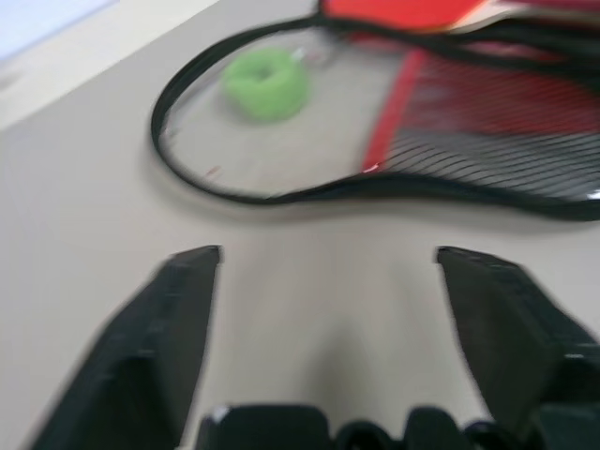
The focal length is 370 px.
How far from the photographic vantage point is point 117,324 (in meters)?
0.066

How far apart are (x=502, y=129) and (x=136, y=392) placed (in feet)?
0.651

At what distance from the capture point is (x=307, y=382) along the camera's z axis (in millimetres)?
130

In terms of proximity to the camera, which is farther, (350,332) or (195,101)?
(195,101)

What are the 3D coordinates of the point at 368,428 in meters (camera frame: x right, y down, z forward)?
(0.012, 0.035, 0.064)

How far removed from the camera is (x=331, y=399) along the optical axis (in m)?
0.125

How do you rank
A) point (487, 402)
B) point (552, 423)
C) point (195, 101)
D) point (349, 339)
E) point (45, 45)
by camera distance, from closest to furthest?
point (552, 423)
point (487, 402)
point (349, 339)
point (195, 101)
point (45, 45)

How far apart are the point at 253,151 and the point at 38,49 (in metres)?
0.435

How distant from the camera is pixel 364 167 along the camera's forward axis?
0.621ft

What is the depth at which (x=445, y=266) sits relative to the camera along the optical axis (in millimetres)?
102

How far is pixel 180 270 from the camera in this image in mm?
78

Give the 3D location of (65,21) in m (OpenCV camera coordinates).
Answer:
(-0.318, -0.278, 0.496)

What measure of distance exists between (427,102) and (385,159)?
5.6 centimetres

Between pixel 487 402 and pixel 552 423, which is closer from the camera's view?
pixel 552 423

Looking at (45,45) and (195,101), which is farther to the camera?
(45,45)

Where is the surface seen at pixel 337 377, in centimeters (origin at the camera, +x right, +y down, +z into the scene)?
(1.3, 5.2, 12.9)

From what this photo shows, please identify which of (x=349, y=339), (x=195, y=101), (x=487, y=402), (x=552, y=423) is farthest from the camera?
(x=195, y=101)

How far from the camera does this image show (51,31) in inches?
19.29

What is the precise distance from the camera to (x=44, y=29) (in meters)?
0.485

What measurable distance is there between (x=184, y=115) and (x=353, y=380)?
0.215m

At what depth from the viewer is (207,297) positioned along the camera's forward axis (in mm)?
90

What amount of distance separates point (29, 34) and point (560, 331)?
63.1 centimetres
